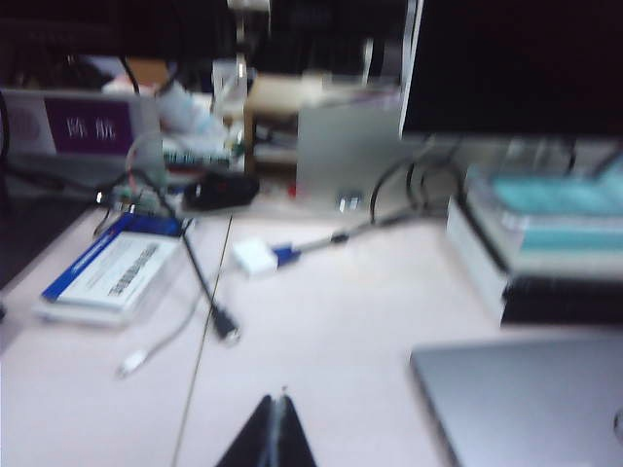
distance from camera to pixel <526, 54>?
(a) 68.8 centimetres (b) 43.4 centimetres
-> b
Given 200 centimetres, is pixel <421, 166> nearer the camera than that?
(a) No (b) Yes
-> b
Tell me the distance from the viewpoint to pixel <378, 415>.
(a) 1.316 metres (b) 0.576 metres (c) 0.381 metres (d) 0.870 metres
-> c
